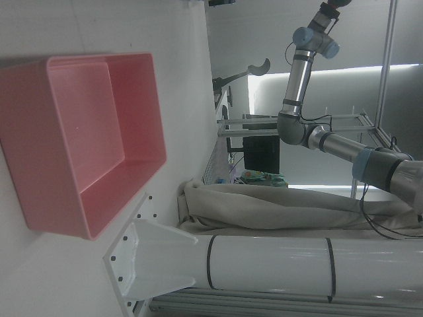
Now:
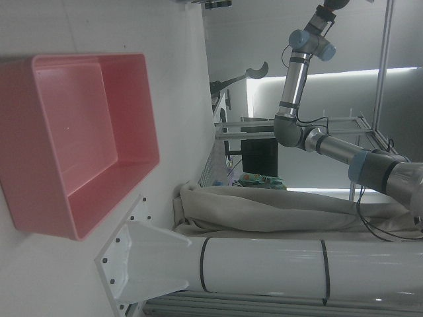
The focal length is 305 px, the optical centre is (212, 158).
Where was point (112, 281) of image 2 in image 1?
[120, 278]
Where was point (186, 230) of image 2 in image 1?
[190, 228]
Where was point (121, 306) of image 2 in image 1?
[129, 303]
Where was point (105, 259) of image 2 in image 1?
[113, 257]
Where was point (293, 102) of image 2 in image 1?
[296, 100]
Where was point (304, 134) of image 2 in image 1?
[307, 132]
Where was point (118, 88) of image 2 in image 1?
[125, 87]
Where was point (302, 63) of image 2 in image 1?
[306, 61]
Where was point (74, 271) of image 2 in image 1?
[84, 269]
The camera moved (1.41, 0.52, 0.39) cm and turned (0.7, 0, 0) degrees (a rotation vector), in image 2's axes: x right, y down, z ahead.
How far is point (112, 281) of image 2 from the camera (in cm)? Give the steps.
Same point in image 1: (120, 278)
Lens distortion: small
With the camera's turn undone = (120, 278) rotated by (-0.7, 0, 0) degrees = (120, 282)
Parallax in x = 120 − 112 = 8 px, too small to triangulate
Depth ≈ 63.5 cm
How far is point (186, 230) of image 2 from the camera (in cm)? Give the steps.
Same point in image 1: (190, 228)
Lens distortion: small
With the camera's turn undone = (190, 228) rotated by (-0.7, 0, 0) degrees = (190, 232)
Parallax in x = 190 − 186 = 4 px, too small to triangulate
Depth ≈ 103.5 cm
